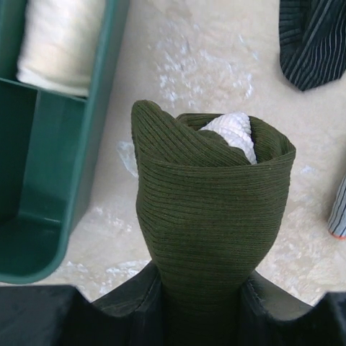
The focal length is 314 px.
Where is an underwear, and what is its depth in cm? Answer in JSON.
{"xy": [213, 195], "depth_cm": 9.0}
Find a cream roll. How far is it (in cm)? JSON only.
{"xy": [58, 43], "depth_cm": 19.1}
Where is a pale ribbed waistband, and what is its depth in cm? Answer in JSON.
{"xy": [231, 131], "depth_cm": 10.5}
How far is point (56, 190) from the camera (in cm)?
26.5
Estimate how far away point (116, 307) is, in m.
0.073
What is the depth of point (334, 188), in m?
0.290
